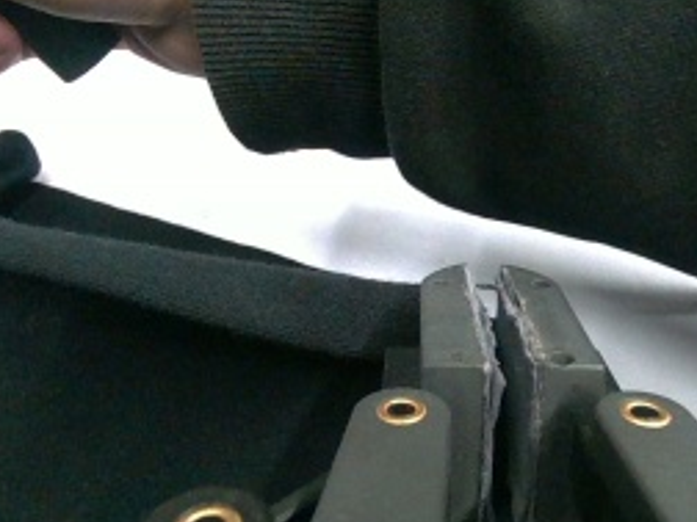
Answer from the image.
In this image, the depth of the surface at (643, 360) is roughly 20.3 cm.
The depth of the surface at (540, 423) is 7.8 cm.
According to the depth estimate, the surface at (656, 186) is 12.8 cm from the camera.
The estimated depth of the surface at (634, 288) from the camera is 22.8 cm.
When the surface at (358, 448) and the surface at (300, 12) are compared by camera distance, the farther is the surface at (300, 12).
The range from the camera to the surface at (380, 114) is 15.2 cm.
